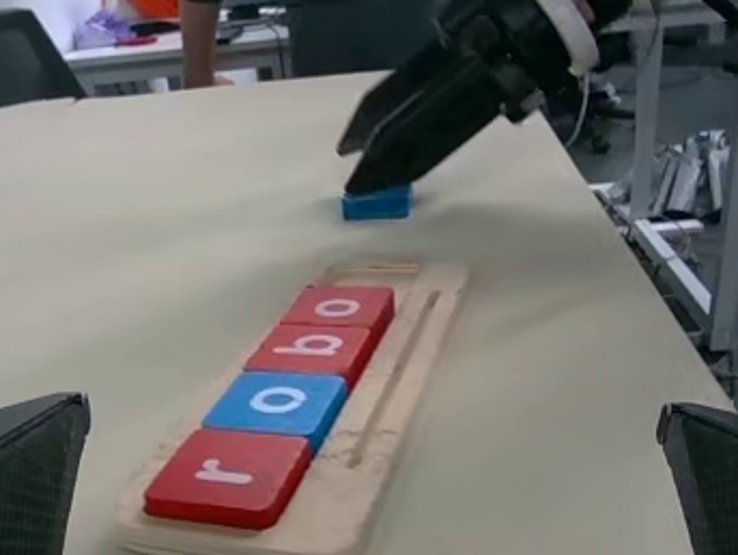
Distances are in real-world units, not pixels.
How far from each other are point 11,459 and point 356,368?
0.162 metres

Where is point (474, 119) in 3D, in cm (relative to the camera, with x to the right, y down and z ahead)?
(4.2, -6.3, 35.3)

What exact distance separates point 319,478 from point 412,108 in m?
0.204

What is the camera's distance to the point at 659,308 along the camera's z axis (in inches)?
10.97

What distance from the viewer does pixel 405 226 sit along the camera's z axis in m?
0.360

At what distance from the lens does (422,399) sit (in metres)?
0.236

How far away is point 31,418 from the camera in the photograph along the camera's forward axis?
3.24 inches

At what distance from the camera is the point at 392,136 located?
35.6cm

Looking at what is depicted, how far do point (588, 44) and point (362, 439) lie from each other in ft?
0.657

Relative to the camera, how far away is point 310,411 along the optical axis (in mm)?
207

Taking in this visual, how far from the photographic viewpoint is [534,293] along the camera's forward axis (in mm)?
296

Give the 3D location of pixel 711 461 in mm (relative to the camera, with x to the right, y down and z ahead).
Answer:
(37, 20, 91)

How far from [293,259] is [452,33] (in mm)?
109

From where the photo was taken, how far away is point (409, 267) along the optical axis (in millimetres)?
309

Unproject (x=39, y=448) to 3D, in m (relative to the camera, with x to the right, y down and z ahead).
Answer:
(-0.033, 0.017, 0.082)

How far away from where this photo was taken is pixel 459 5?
351 millimetres
